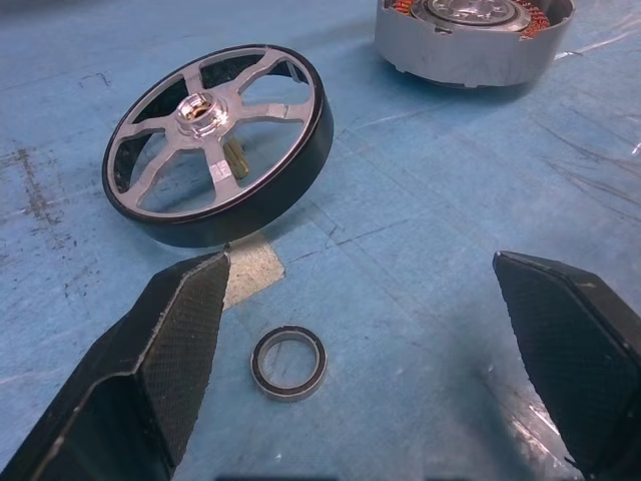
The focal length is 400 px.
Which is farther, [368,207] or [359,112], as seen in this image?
[359,112]

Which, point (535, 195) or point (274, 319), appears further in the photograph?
point (535, 195)

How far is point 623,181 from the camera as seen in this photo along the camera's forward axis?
154 mm

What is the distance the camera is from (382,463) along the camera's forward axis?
0.302 ft

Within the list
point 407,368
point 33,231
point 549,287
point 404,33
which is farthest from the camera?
point 404,33

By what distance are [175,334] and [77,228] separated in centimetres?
9.7

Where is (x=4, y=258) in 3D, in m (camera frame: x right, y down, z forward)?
(-0.109, 0.005, 0.135)

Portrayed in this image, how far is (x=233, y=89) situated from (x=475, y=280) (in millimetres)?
105

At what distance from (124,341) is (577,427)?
3.25 inches

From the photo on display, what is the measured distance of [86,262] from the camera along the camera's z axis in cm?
13.3

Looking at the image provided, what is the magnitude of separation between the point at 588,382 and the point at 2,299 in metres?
0.159

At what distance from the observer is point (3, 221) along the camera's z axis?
14.6 centimetres

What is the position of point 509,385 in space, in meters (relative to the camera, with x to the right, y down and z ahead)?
(0.050, 0.038, 0.103)

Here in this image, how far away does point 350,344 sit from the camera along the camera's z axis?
0.112 metres

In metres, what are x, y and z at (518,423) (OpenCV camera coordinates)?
(0.049, 0.045, 0.096)

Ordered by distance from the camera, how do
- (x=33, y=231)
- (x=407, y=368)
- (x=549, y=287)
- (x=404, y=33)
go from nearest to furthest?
(x=549, y=287) → (x=407, y=368) → (x=33, y=231) → (x=404, y=33)

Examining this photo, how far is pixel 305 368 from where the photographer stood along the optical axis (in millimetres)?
108

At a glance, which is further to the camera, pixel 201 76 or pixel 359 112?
pixel 359 112

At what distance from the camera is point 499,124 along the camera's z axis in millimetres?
181

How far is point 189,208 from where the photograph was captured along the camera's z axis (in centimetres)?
14.7

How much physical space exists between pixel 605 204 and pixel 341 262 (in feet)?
0.339

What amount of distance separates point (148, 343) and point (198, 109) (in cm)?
9.5

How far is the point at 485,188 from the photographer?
15.3 centimetres
